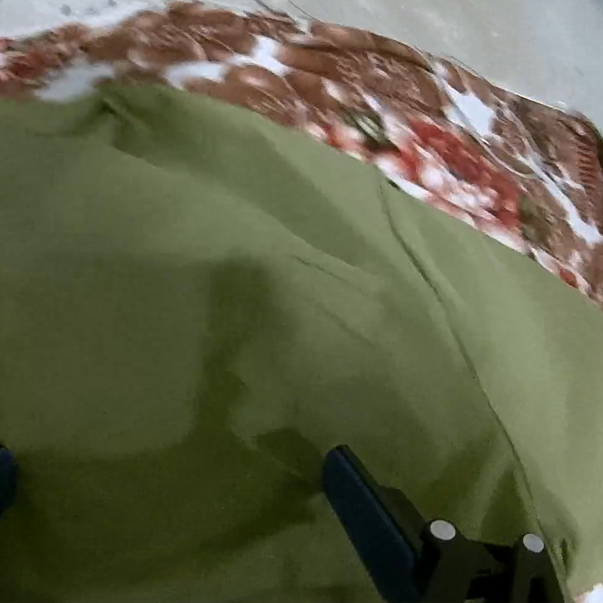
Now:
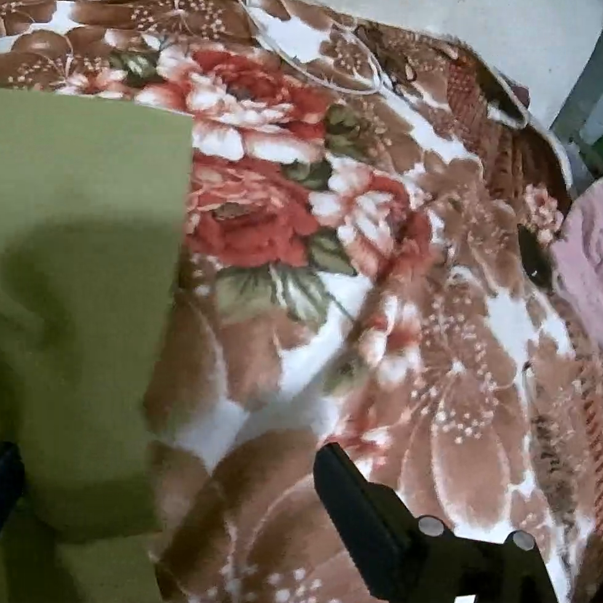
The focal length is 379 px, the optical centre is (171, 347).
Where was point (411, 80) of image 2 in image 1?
[554, 160]
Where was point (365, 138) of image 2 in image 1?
[544, 227]
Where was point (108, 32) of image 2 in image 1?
[327, 84]
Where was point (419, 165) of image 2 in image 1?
[576, 252]
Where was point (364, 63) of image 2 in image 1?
[521, 142]
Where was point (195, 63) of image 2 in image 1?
[415, 134]
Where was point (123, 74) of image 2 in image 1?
[359, 134]
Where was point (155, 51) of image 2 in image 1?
[378, 114]
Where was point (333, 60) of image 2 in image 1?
[501, 139]
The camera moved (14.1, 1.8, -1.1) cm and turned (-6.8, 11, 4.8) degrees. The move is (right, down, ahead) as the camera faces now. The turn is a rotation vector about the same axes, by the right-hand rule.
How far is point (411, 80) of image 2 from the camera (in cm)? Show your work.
In image 1: (554, 160)
Lens distortion: too large to triangulate
Estimated depth ≈ 34.3 cm
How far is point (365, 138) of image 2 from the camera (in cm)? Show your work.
In image 1: (544, 227)
Lens distortion: too large to triangulate
Estimated depth ≈ 29.4 cm
